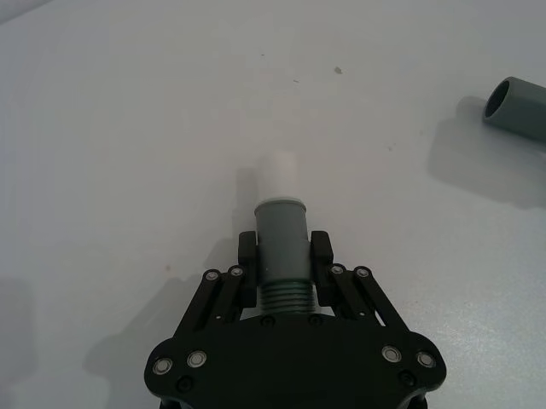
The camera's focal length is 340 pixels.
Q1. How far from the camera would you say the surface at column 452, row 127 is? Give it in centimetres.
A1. Its depth is about 21.9 centimetres.

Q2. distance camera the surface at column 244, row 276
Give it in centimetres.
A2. It's 15.1 centimetres away.

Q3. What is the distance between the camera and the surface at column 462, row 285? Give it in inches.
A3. Looks like 6.8 inches.

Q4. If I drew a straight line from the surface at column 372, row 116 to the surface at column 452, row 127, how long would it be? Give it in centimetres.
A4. About 5.9 centimetres apart.

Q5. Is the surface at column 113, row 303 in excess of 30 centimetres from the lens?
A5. no

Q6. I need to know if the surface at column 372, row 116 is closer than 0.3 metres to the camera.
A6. yes

